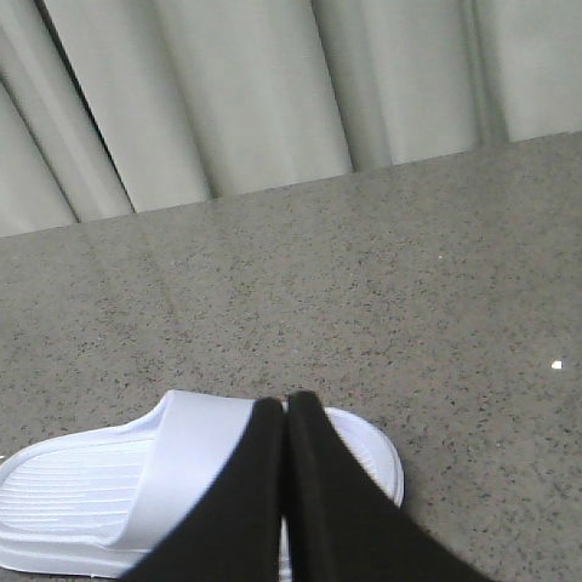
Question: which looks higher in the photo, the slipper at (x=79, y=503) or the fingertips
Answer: the fingertips

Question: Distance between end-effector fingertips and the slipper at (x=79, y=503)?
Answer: 26.2 centimetres

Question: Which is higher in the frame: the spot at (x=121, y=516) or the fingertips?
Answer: the fingertips

